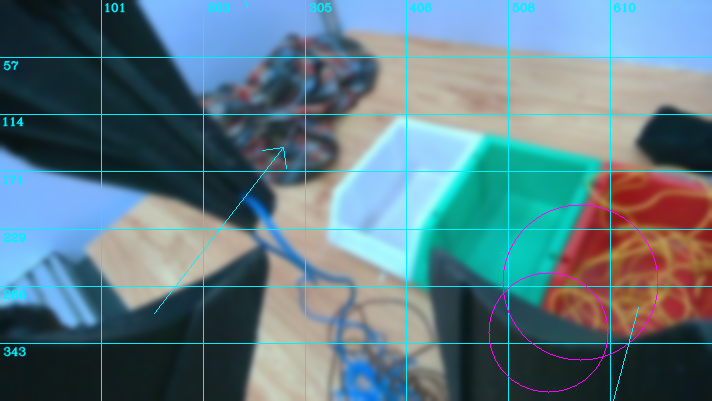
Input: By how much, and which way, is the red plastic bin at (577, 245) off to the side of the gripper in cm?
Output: 18.4 cm to the right
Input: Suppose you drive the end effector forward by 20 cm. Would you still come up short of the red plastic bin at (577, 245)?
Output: no
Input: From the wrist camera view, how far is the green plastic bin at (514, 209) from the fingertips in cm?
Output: ~35.1 cm
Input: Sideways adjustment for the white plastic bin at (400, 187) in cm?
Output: 5.4 cm to the right
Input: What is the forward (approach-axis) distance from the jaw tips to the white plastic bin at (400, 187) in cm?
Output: ~27.6 cm
